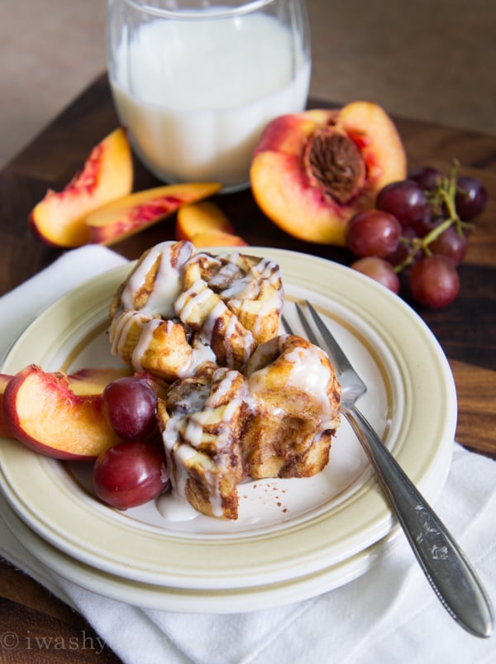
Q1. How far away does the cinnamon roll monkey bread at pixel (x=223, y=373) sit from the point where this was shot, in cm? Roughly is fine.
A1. 41 cm.

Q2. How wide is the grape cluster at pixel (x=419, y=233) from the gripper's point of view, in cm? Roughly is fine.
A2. 6 cm.

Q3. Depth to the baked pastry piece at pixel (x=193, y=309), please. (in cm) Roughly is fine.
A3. 43 cm.

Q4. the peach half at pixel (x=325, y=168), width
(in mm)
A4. 71 mm.

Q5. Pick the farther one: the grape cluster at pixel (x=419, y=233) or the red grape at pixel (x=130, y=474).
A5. The grape cluster.

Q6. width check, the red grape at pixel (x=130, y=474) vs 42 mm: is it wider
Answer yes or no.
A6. No.

